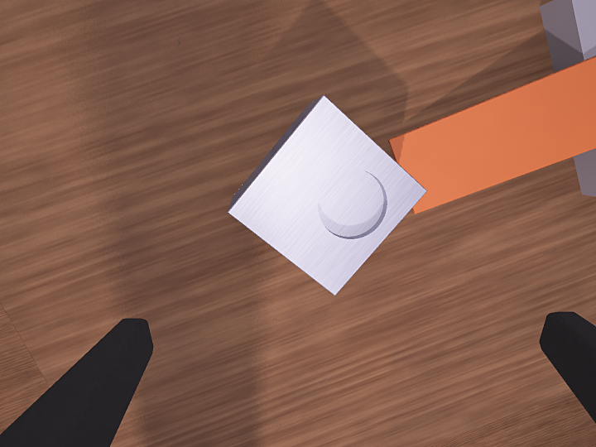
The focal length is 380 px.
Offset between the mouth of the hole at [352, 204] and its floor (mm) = 6
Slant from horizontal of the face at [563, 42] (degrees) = 90
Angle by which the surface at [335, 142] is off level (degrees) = 0
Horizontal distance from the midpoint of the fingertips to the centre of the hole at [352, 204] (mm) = 34
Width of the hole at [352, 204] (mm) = 39
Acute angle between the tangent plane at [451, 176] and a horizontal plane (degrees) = 12
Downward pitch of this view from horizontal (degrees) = 76
